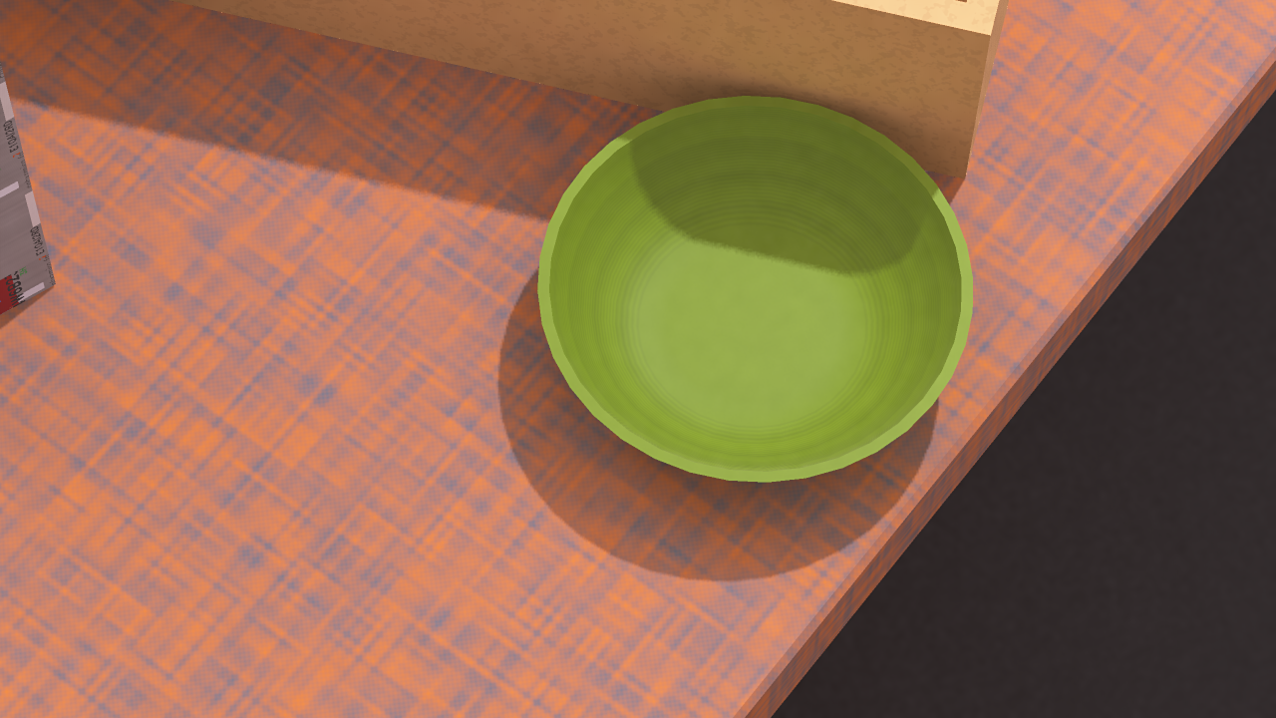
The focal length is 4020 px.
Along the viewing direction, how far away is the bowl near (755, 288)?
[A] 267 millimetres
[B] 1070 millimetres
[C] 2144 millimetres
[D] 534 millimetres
B

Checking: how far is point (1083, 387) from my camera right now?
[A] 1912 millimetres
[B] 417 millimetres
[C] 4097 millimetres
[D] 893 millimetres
A

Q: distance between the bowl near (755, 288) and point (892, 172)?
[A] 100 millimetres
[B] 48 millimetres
B

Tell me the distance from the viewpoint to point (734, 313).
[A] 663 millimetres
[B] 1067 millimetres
B

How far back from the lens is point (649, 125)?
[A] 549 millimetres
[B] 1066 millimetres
B

